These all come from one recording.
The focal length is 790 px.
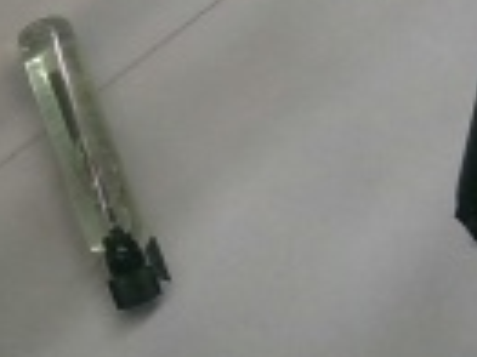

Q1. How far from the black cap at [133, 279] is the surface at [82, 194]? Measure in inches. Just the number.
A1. 0.7

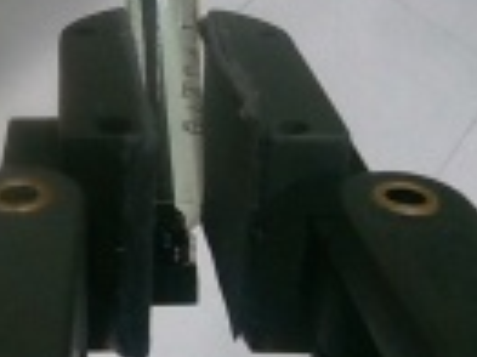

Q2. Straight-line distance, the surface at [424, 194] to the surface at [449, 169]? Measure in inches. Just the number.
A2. 8.4

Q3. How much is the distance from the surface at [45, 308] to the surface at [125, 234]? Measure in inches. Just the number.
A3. 1.0

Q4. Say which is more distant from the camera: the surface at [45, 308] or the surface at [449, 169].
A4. surface at [449, 169]

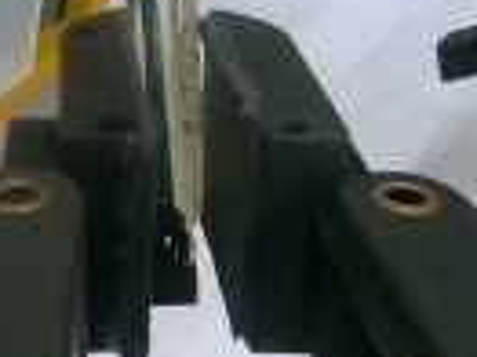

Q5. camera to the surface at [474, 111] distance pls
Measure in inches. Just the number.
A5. 18.6

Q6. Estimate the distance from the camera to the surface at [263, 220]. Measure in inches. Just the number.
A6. 3.5

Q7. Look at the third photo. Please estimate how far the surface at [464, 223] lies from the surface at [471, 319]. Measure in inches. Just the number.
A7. 0.6

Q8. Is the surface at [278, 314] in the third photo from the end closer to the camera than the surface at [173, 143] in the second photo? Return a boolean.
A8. false

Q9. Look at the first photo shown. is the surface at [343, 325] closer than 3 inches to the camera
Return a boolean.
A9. false

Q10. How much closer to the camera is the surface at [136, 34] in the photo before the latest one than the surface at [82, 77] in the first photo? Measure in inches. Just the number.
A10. 1.3

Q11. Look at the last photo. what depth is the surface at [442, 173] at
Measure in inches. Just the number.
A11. 16.9

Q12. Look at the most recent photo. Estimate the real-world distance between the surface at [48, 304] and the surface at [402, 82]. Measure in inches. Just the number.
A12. 16.9

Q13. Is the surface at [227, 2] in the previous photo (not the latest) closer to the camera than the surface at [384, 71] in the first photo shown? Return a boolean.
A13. false

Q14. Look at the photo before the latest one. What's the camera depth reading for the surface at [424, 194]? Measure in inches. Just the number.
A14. 3.3

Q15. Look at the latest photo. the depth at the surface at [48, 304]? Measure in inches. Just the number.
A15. 2.5

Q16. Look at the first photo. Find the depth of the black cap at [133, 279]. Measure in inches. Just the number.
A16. 5.1

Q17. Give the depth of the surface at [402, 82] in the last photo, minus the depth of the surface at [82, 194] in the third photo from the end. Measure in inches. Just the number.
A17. 13.4

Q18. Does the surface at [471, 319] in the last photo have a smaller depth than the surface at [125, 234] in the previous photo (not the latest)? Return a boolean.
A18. true

